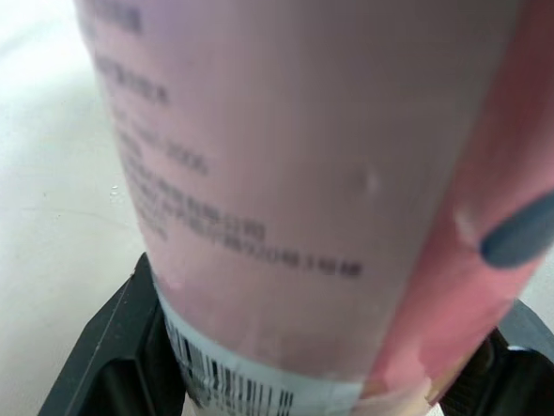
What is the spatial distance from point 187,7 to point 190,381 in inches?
2.33

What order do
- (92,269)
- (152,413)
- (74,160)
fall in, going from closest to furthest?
(152,413) < (92,269) < (74,160)

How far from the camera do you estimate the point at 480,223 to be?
0.051 m

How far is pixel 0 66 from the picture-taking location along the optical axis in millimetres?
191

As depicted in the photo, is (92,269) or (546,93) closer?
(546,93)

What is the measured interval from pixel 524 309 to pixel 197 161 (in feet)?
0.210

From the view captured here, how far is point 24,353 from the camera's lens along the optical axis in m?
0.093

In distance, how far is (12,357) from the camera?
0.092 meters

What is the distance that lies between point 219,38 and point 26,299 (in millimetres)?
102

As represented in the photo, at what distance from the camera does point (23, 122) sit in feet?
0.525

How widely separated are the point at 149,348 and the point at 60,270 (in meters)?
0.067

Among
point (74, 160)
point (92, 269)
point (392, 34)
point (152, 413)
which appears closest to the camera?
point (392, 34)

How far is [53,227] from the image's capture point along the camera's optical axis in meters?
0.122

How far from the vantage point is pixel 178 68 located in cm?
4.2

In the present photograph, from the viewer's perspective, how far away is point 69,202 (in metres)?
0.130

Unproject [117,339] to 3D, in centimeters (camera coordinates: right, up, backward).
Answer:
(-2.6, -2.2, -6.0)

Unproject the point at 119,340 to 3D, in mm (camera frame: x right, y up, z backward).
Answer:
(-26, -22, -60)

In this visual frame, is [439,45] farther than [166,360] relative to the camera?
No

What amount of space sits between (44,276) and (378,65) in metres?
0.113

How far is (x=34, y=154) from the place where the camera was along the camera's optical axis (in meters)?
0.146

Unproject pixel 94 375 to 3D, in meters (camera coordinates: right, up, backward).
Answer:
(-0.028, -0.026, -0.056)

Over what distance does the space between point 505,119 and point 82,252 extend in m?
0.117
